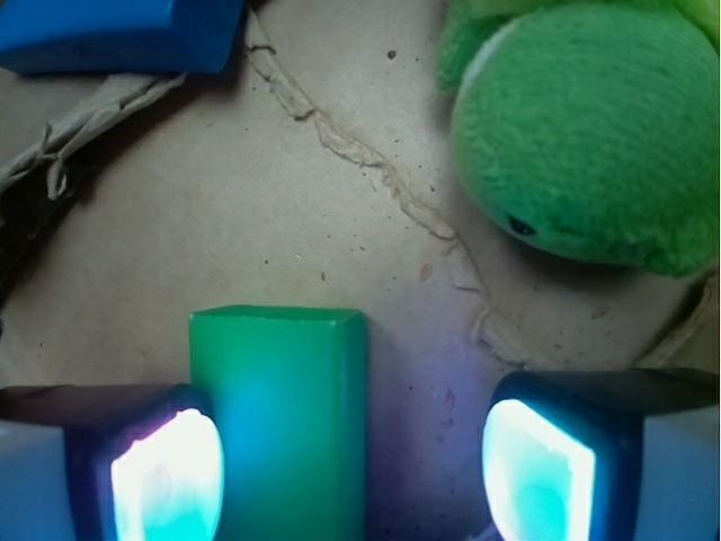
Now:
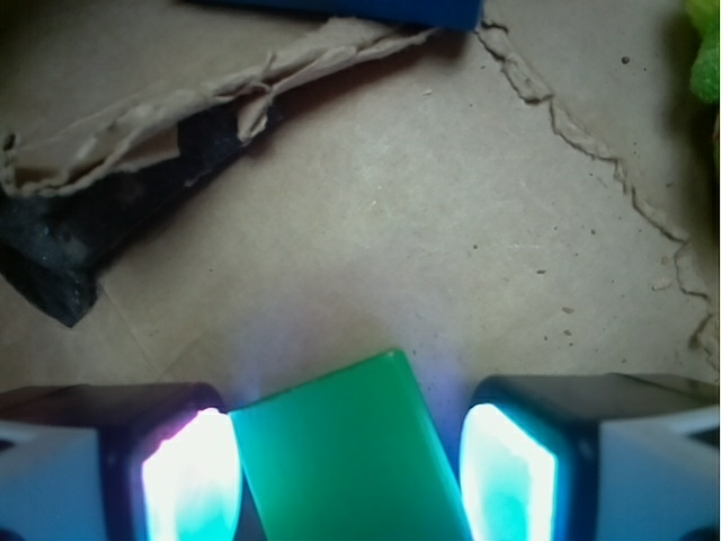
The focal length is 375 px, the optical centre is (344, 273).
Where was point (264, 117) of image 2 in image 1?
[63, 177]
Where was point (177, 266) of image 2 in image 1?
[46, 302]
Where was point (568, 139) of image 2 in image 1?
[335, 150]
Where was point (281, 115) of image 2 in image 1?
[92, 165]
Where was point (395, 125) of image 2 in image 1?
[187, 158]
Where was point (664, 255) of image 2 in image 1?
[432, 253]
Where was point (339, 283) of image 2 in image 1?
[161, 305]
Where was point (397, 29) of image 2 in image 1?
[161, 75]
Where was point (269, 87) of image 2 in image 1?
[55, 155]
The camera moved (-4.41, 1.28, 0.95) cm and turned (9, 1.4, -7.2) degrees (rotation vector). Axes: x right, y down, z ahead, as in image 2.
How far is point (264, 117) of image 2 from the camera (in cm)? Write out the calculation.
Same point in image 1: (63, 177)
Lens distortion: too large to triangulate
Estimated depth ≈ 6.7 cm
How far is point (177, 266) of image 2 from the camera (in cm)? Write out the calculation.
Same point in image 1: (46, 302)
Lens distortion: too large to triangulate
Estimated depth ≈ 7.6 cm
